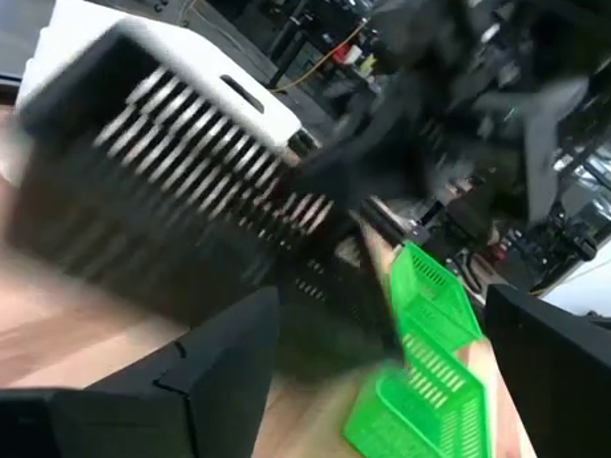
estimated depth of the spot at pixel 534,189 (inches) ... 7.4
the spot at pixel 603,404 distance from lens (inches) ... 2.4
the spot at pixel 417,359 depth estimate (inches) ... 16.7
